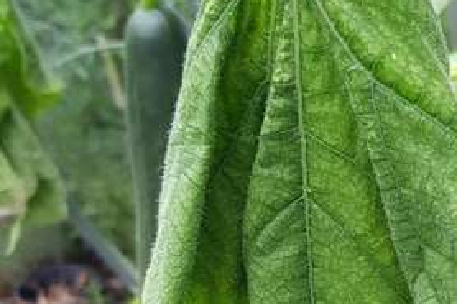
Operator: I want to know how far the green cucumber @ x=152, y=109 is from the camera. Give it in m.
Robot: 0.716 m
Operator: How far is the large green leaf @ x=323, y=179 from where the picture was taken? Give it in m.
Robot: 0.520 m
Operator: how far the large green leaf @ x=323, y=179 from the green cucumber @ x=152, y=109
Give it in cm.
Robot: 21.3 cm
